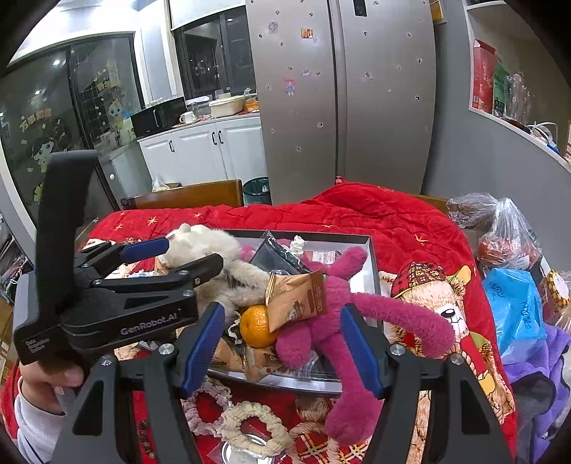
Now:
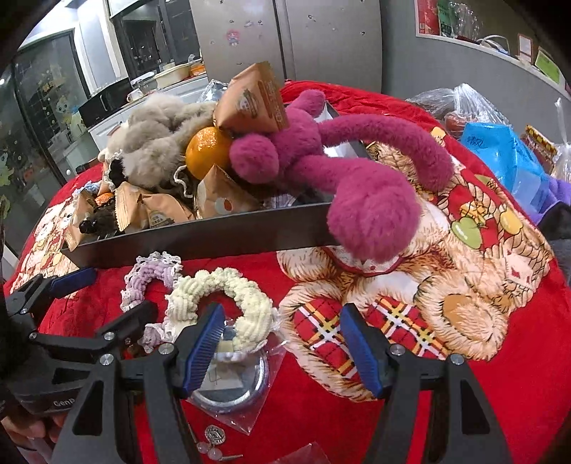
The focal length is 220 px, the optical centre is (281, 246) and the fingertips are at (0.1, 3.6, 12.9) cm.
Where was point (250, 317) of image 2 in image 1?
[277, 442]
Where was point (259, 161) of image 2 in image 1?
[295, 363]
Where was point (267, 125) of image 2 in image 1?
[308, 317]
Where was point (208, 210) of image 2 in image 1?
[254, 371]
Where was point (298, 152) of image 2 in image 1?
[327, 335]
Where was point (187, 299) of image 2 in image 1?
[236, 421]
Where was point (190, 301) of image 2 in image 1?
[237, 422]
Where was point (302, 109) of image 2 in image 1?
[342, 277]
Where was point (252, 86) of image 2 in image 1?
[301, 298]
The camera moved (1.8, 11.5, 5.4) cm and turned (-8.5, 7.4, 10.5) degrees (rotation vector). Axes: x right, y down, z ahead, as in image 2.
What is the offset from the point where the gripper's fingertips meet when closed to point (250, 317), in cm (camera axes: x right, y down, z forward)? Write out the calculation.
In image 1: (277, 442)
Lens distortion: too large to triangulate
Depth ≈ 10.8 cm
Right of the camera = (x - centre x) · depth / focal length = (250 - 281) · 10.8 / 220 = -1.5 cm
Down from the camera = (y - centre y) · depth / focal length = (317 - 246) · 10.8 / 220 = 3.5 cm
From the fingertips = (right, down, depth) - fingertips = (-1.5, 3.5, 10.8) - (0.1, 3.6, 12.9) = (-1.6, -0.1, -2.1) cm
Between the fingers? yes
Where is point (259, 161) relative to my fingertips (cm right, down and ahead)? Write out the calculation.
In image 1: (295, 363)
Lens distortion: too large to triangulate
Depth ≈ 12.0 cm
Right of the camera ≈ -1.3 cm
Down from the camera ≈ -4.9 cm
From the fingertips = (right, down, depth) - fingertips = (-1.3, -4.9, 12.0) - (0.1, 3.6, 12.9) = (-1.4, -8.5, -0.9) cm
Between the fingers? no
